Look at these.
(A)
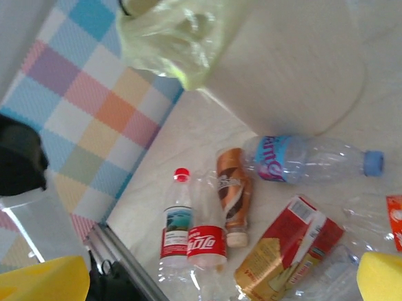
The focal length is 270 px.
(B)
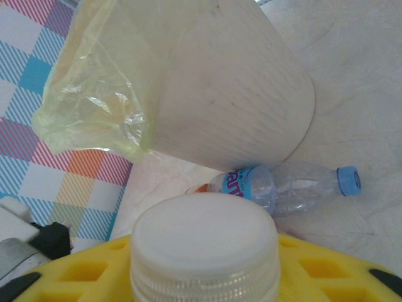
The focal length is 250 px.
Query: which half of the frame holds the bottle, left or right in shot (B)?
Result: right
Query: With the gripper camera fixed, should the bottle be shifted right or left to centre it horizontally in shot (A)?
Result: left
